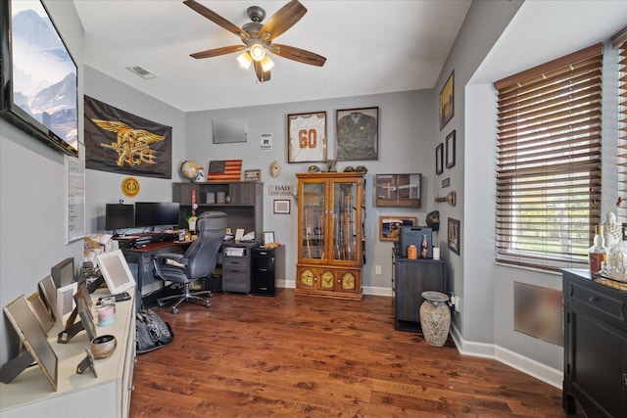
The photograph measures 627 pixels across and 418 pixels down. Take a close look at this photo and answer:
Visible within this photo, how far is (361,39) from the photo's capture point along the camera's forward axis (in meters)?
2.48

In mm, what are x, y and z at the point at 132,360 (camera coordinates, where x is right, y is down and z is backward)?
(-1204, 1012, -1778)

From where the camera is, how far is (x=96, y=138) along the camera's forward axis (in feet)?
10.2

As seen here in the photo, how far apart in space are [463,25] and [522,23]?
894mm

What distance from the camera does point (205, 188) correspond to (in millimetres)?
4285

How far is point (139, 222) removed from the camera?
344cm

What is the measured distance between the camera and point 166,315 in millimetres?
3047

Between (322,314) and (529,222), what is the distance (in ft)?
7.15

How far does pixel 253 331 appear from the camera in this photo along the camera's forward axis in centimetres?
267

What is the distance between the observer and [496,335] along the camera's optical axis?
220 centimetres

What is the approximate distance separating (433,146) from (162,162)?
393 cm

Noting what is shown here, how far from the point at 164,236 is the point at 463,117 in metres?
3.82

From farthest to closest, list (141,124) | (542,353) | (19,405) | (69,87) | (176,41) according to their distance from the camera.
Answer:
(141,124)
(176,41)
(542,353)
(69,87)
(19,405)

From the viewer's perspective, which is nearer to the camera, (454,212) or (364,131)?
(454,212)

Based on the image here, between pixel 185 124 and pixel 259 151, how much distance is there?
1427mm

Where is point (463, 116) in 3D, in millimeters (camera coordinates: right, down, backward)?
(1284, -786, -2279)

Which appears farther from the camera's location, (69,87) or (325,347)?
(325,347)

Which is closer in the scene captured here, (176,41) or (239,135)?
(176,41)

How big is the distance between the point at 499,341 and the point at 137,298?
130 inches

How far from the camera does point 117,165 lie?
11.0 ft

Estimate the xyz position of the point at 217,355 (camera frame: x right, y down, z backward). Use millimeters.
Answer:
(-799, 1229, -2232)

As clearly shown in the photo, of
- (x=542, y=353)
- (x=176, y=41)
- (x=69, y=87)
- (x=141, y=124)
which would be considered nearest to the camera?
(x=69, y=87)

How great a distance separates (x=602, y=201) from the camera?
5.40 ft
